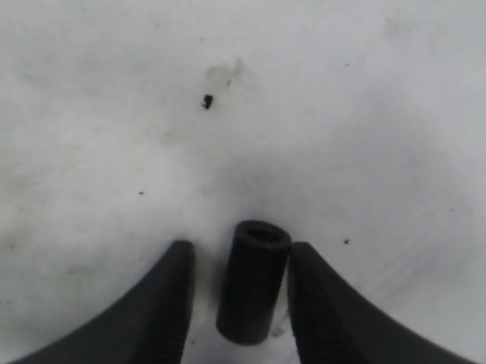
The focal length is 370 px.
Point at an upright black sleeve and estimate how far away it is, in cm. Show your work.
Position in the image: (255, 280)
Edge pixels: (236, 343), (267, 222)
Apparent span = √((267 - 236)² + (343 - 222)²) = 125 px
Physical span ≈ 3.9 cm
Depth = focal length · physical span / apparent span = 370 · 3.9 / 125 = 11.5 cm
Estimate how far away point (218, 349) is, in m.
0.141
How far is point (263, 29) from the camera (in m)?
0.112
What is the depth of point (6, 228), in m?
0.111
